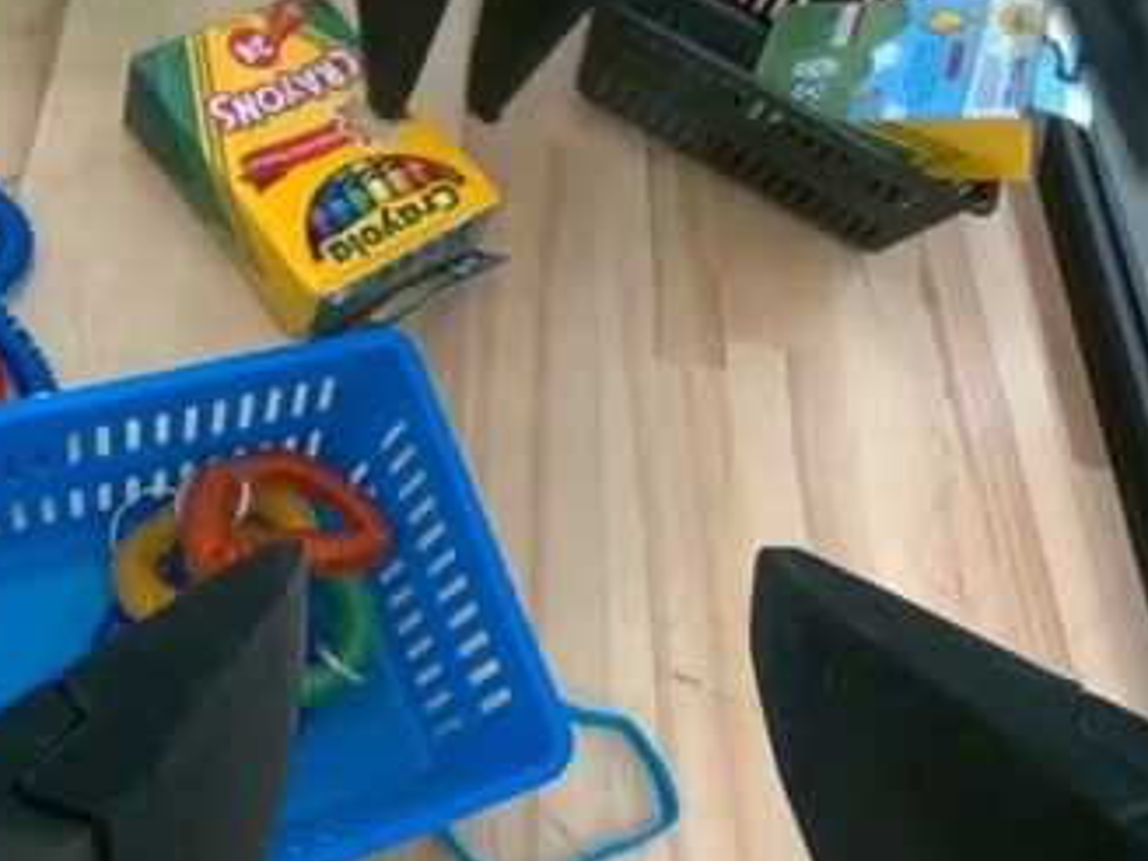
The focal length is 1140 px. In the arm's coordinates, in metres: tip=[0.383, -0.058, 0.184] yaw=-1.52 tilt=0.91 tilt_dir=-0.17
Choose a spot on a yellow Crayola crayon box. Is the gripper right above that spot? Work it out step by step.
Yellow Crayola crayon box: at (341, 208)
Going straight down, the gripper lands at: (266, 857)
Error right in the image ~ 0.001 m
Error up in the image ~ 0.166 m
Image right, in the arm's axes = (cos(yaw), sin(yaw)) = (cos(-1.52), sin(-1.52)) = (0.051, -0.999)
Image up, in the arm's axes = (-sin(yaw), cos(yaw)) = (0.999, 0.051)
Move = error right * image right + error up * image up = 0.001 * (0.051, -0.999) + 0.166 * (0.999, 0.051) = (0.166, 0.007) m
New position = tip + move = (0.383, -0.058) + (0.166, 0.007) = (0.549, -0.051) m
Length of the move = sqrt(0.166**2 + 0.007**2) = 0.166 m
Lined up (within 0.02 m)? 0.166 >= 0.02, so no
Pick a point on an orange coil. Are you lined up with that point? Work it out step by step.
Orange coil: at (341, 554)
Going straight down, the gripper lands at: (266, 857)
Error right in the image ~ 0.008 m
Error up in the image ~ 0.066 m
Image right, in the arm's axes = (cos(yaw), sin(yaw)) = (cos(-1.52), sin(-1.52)) = (0.051, -0.999)
Image up, in the arm's axes = (-sin(yaw), cos(yaw)) = (0.999, 0.051)
Move = error right * image right + error up * image up = 0.008 * (0.051, -0.999) + 0.066 * (0.999, 0.051) = (0.066, -0.005) m
New position = tip + move = (0.383, -0.058) + (0.066, -0.005) = (0.449, -0.063) m
Length of the move = sqrt(0.066**2 + (-0.005)**2) = 0.066 m
Lined up (within 0.02 m)? 0.066 >= 0.02, so no
